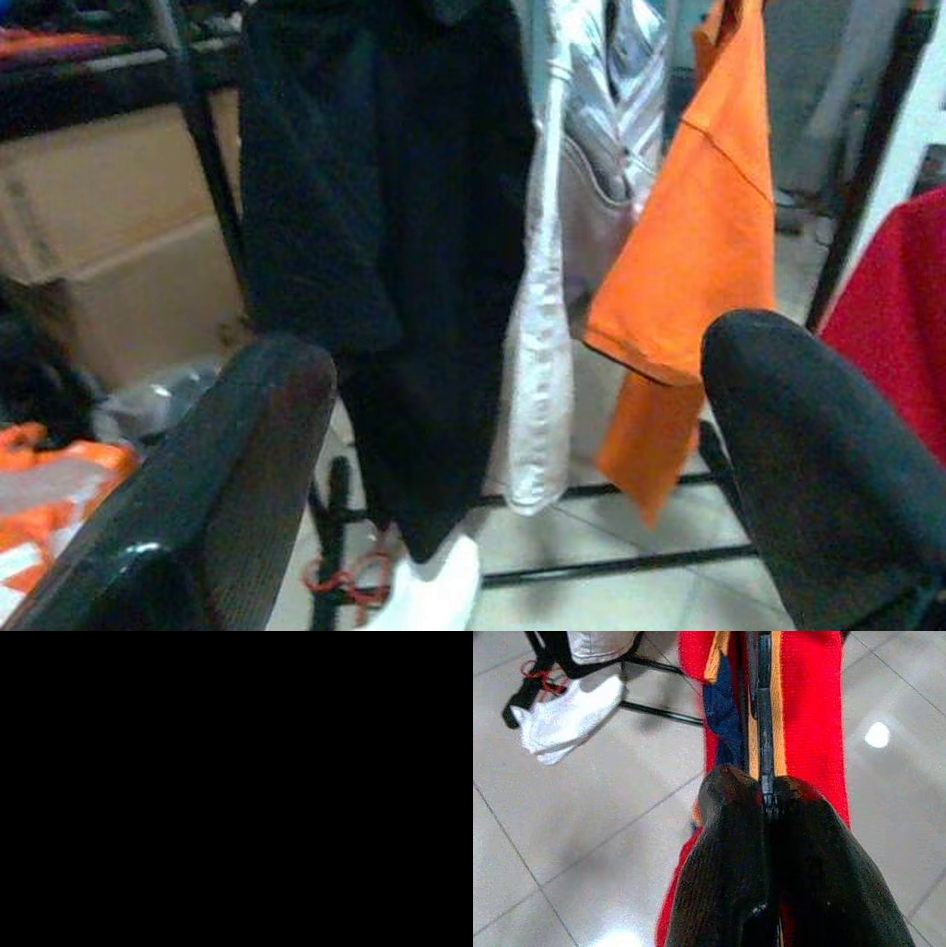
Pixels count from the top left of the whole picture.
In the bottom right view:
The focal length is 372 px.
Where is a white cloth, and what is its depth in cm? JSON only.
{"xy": [561, 718], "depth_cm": 81.5}
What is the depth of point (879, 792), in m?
0.870
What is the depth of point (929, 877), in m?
0.798
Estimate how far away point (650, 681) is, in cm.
92.4
